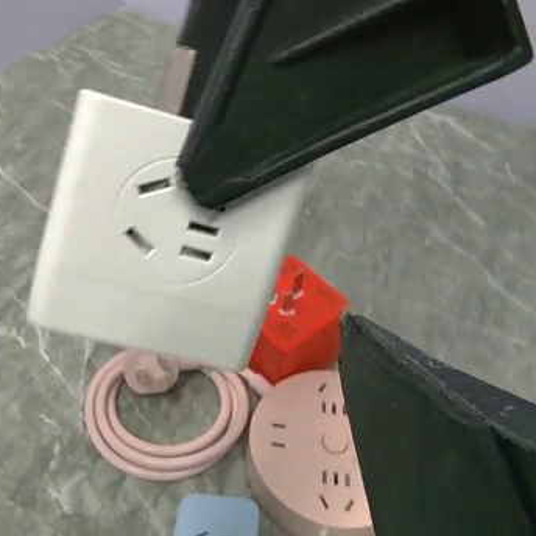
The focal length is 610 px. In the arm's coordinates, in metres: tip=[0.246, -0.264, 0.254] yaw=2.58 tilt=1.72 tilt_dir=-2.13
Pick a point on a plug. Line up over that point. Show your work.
Plug: pixel (159, 273)
Where the gripper would land: (162, 325)
Gap right in the image ≈ -0.001 m
Gap up in the image ≈ 0.007 m
Image right, in the arm's axes = (cos(yaw), sin(yaw)) = (cos(2.58), sin(2.58)) = (-0.846, 0.533)
Image up, in the arm's axes = (-sin(yaw), cos(yaw)) = (-0.533, -0.846)
Move = gap right · image right + gap up · image up = -0.001 · (-0.846, 0.533) + 0.007 · (-0.533, -0.846) = (-0.003, -0.006) m
New position = tip + move = (0.246, -0.264) + (-0.003, -0.006) = (0.243, -0.270) m
Length of the move = √((-0.003)² + (-0.006)²) = 0.007 m
Lined up already (within 0.02 m)? 0.007 < 0.02, so yes
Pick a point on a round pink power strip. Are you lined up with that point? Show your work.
Round pink power strip: pixel (304, 476)
Where the gripper would land: (162, 325)
Gap right in the image ≈ 0.067 m
Gap up in the image ≈ 0.072 m (measured parallel to the ground, though from here the point appears below the landing spot)
Image right, in the arm's axes = (cos(yaw), sin(yaw)) = (cos(2.58), sin(2.58)) = (-0.846, 0.533)
Image up, in the arm's axes = (-sin(yaw), cos(yaw)) = (-0.533, -0.846)
Move = gap right · image right + gap up · image up = 0.067 · (-0.846, 0.533) + 0.072 · (-0.533, -0.846) = (-0.095, -0.025) m
New position = tip + move = (0.246, -0.264) + (-0.095, -0.025) = (0.151, -0.289) m
Length of the move = √((-0.095)² + (-0.025)²) = 0.098 m
Lined up (within 0.02 m)? 0.098 ≥ 0.02, so no
